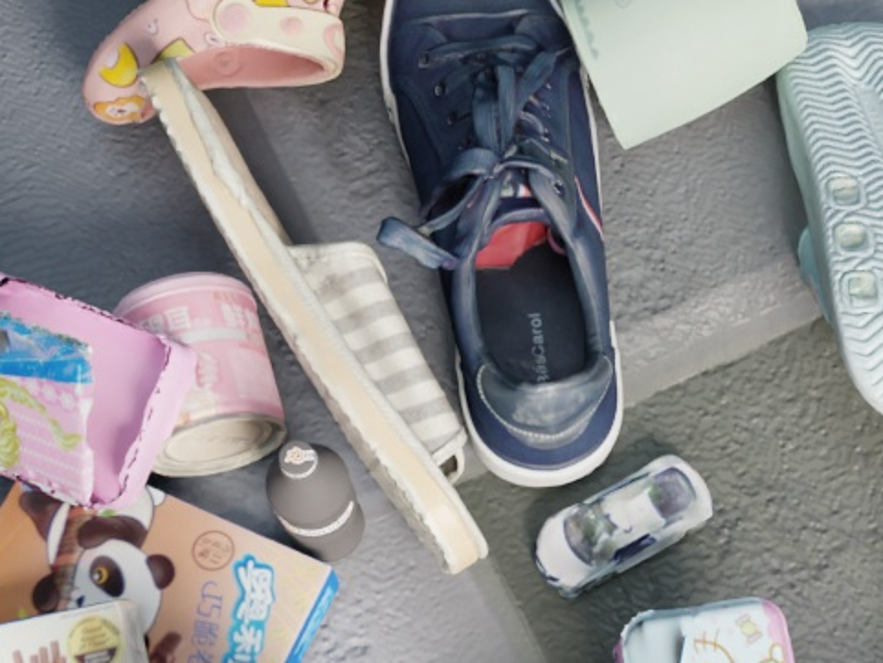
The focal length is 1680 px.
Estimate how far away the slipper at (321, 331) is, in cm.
76.6
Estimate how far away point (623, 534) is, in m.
0.78
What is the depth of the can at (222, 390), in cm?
78.2
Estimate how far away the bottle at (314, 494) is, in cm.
74.5
